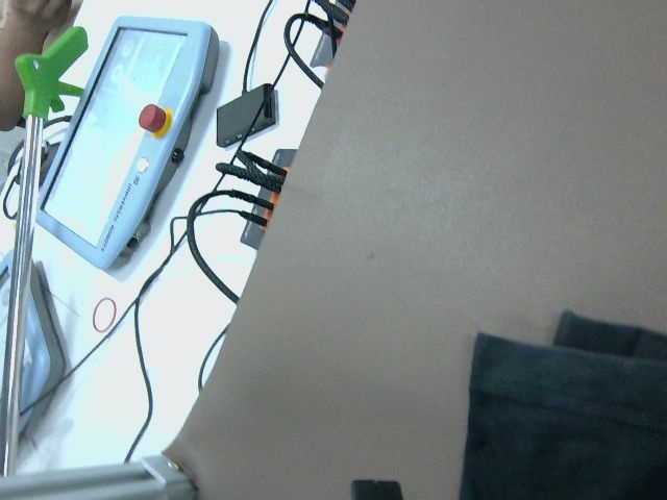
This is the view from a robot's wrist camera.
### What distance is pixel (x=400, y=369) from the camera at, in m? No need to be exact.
0.23 m

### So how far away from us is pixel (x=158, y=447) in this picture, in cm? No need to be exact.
45 cm

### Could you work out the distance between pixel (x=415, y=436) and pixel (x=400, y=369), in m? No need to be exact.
0.03 m

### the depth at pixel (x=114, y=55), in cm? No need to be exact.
64 cm

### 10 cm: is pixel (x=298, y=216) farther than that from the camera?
yes

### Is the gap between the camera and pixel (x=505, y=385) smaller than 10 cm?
no

